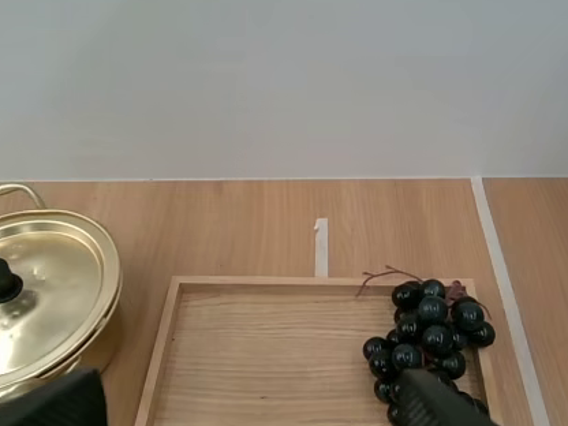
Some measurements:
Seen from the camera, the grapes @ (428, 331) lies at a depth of 36.4 centimetres.
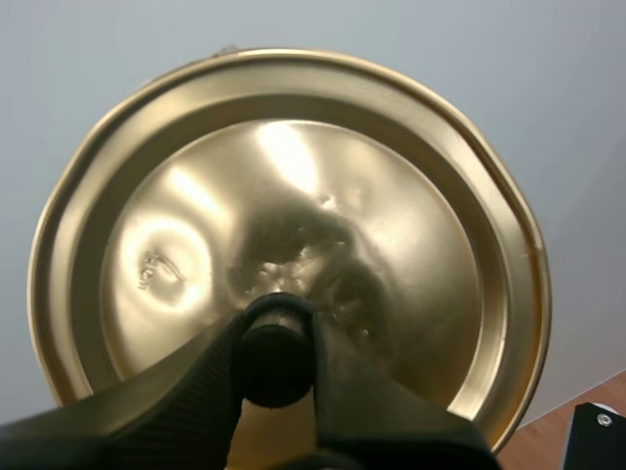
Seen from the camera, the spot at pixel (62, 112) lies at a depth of 29.8 centimetres.
